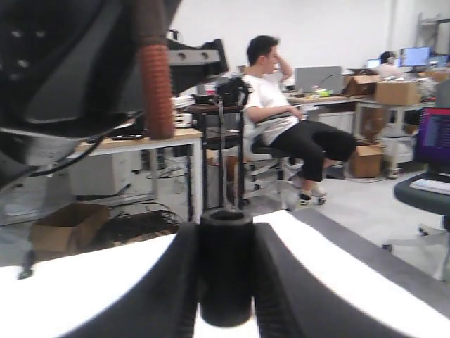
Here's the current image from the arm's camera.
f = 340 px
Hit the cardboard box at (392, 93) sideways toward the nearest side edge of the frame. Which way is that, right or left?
Right
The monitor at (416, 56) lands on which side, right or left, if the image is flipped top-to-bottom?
Right
